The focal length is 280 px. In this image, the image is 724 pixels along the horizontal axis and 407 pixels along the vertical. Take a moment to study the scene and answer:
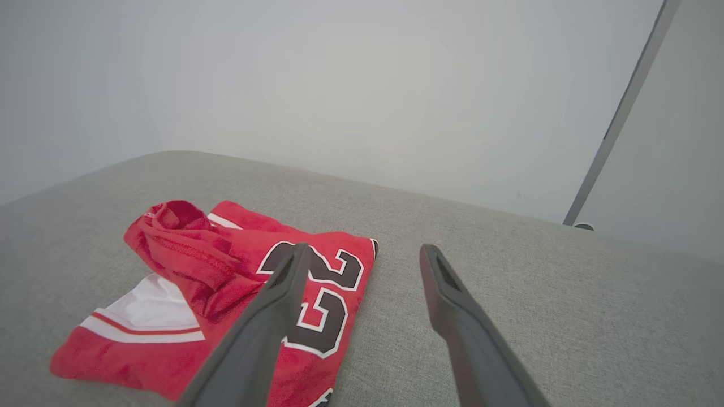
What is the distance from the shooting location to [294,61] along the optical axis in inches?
24.98

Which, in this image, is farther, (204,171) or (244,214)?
(204,171)

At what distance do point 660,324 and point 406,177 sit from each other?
510 mm

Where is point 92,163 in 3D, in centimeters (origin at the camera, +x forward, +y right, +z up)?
(97.9, -97.9, 22.7)

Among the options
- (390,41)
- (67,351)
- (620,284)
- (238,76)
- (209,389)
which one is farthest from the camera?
(238,76)

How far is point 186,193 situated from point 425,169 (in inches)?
18.74

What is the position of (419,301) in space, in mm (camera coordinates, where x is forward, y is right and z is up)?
(239, 50, -65)

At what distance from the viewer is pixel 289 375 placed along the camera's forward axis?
0.159 meters

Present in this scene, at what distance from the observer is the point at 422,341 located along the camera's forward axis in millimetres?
208

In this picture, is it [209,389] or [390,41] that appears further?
[390,41]

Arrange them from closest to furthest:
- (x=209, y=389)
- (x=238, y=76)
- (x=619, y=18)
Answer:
(x=209, y=389), (x=619, y=18), (x=238, y=76)

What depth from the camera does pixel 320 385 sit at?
6.55 inches

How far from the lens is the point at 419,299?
0.241m

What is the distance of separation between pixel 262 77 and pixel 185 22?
0.254m

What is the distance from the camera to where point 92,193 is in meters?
0.417

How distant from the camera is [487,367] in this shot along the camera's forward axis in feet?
0.210

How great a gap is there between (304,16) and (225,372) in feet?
2.320

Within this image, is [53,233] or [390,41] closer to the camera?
[53,233]

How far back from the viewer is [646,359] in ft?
0.652

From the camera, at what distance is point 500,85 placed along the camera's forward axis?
1.665ft

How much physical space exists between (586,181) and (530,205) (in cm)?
10.6

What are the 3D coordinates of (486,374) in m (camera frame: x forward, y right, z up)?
(0.063, 0.029, -0.034)

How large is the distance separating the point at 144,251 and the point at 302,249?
8.01 inches
